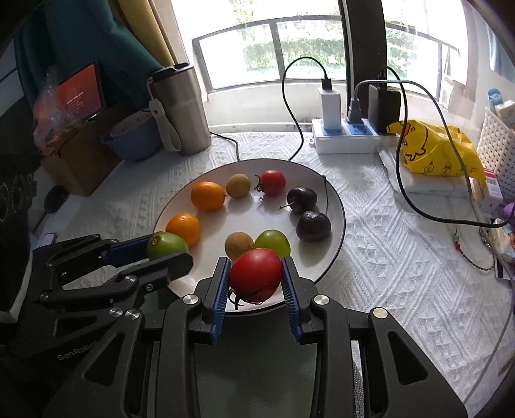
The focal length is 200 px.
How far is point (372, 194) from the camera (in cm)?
19.5
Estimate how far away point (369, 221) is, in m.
0.17
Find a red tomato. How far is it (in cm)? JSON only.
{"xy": [258, 269], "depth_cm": 10.4}
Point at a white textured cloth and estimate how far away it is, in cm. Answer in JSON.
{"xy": [399, 261], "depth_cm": 13.7}
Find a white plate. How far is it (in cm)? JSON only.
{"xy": [253, 213], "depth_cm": 20.5}
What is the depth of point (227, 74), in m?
1.59
